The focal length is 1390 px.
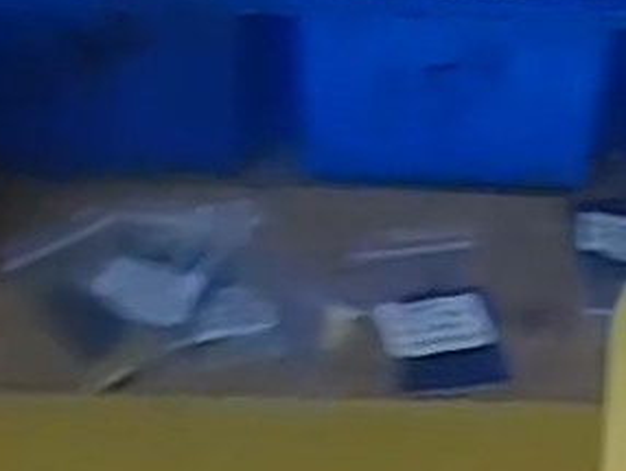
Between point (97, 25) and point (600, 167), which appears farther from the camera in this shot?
point (600, 167)

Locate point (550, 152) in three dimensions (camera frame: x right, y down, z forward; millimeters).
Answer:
(77, -27, 448)

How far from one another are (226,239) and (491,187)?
0.294 feet

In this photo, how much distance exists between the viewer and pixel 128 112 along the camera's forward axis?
0.439 meters

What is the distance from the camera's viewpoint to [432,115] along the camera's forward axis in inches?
17.34

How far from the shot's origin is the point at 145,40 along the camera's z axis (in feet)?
1.389

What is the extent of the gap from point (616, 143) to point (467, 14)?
0.237 ft

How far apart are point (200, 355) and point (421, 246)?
79 mm

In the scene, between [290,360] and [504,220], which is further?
[504,220]

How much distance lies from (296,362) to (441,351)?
0.138 feet

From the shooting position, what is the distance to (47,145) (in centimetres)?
43.6

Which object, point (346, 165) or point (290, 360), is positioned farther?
point (346, 165)

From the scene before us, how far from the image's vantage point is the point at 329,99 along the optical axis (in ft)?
1.443

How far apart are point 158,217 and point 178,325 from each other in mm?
46

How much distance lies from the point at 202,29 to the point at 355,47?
47 millimetres

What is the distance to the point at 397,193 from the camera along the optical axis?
454 mm

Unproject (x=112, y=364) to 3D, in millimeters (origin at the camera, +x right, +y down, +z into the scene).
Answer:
(-56, 36, 398)

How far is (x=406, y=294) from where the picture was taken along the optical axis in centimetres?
41.8

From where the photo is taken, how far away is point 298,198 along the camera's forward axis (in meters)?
0.452

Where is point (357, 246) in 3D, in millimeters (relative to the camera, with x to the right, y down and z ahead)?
(14, 3, 433)

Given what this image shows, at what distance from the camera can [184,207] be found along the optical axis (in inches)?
17.64
